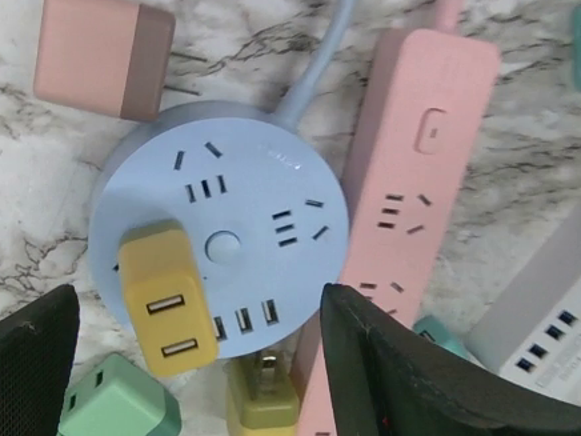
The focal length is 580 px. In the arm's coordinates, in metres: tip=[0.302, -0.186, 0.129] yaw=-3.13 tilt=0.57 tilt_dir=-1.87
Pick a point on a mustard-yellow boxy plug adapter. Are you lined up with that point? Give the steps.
Mustard-yellow boxy plug adapter: at (161, 283)
Spot straight below the gripper: (166, 202)
Gap right in the image ≈ -0.007 m
Gap up in the image ≈ -0.013 m
Image right, in the arm's axes = (cos(yaw), sin(yaw)) = (cos(-3.13), sin(-3.13)) = (-1.000, -0.012)
Image up, in the arm's axes = (-sin(yaw), cos(yaw)) = (0.012, -1.000)
Move = gap right × image right + gap up × image up = -0.007 × (-1.000, -0.012) + (-0.013) × (0.012, -1.000) = (0.007, 0.013) m
New position = tip + move = (0.302, -0.186) + (0.007, 0.013) = (0.309, -0.173) m
Distance to move = √(0.007² + 0.013²) = 0.015 m
Lined up (within 0.02 m)? 0.015 < 0.02, so yes
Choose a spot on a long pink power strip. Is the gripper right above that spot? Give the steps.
Long pink power strip: at (436, 67)
Spot straight below the gripper: (166, 202)
Gap right in the image ≈ 0.107 m
Gap up in the image ≈ 0.051 m
Image right, in the arm's axes = (cos(yaw), sin(yaw)) = (cos(-3.13), sin(-3.13)) = (-1.000, -0.012)
Image up, in the arm's axes = (-sin(yaw), cos(yaw)) = (0.012, -1.000)
Move = gap right × image right + gap up × image up = 0.107 × (-1.000, -0.012) + 0.051 × (0.012, -1.000) = (-0.106, -0.052) m
New position = tip + move = (0.302, -0.186) + (-0.106, -0.052) = (0.196, -0.238) m
Distance to move = √((-0.106)² + (-0.052)²) = 0.118 m
Lined up (within 0.02 m)? 0.118 ≥ 0.02, so no
